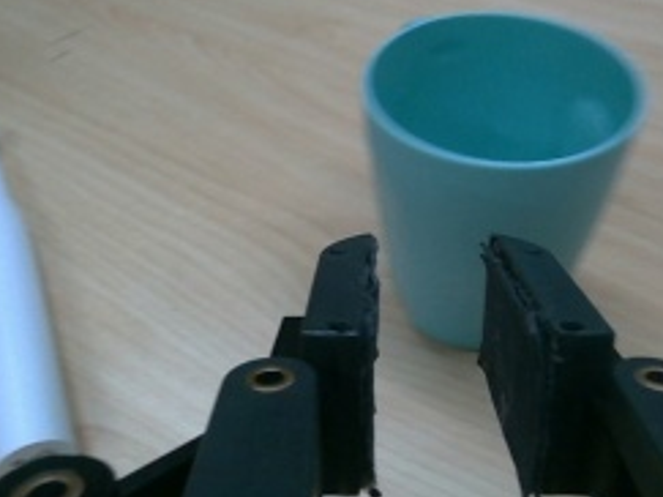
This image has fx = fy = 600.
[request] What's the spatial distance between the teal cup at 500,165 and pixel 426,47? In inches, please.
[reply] 3.0
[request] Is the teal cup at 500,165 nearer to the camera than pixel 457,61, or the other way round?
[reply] teal cup at 500,165
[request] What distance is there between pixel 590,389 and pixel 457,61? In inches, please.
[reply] 6.8
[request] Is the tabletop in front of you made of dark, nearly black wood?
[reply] No, it's light wood-coloured.
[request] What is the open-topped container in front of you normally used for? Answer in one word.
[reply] Drinking
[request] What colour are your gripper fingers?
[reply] Your gripper fingers are black.
